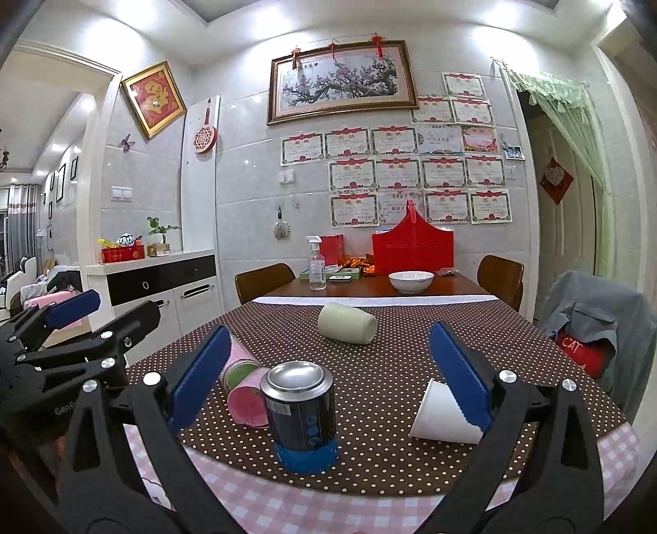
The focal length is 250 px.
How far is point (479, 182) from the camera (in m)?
1.263
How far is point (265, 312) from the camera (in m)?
0.739
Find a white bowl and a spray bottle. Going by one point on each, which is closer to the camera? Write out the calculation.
White bowl: pixel (409, 282), depth ≈ 83.5 cm
Spray bottle: pixel (318, 264), depth ≈ 102.5 cm
Comparison: 83.5 < 102.5
Closer: white bowl
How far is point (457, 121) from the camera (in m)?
1.245
